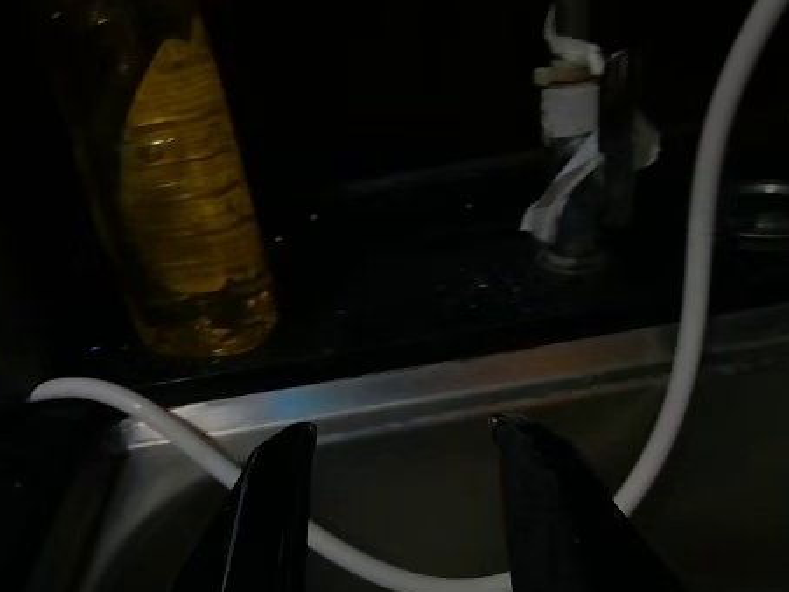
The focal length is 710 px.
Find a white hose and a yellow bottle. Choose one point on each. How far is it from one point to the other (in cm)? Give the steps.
White hose: at (649, 465), depth ≈ 33.5 cm
Yellow bottle: at (182, 232), depth ≈ 35.5 cm
Gap in the image plane ≈ 25.3 cm
Depth gap = 35.5 - 33.5 = 2.0 cm
Straight-line distance = sqrt(gap in the image plane^2 + depth gap^2) = sqrt(25.3^2 + 2.0^2) = 25.4 cm
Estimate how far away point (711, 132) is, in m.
0.291
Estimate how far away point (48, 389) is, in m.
0.353
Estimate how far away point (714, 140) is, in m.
0.292
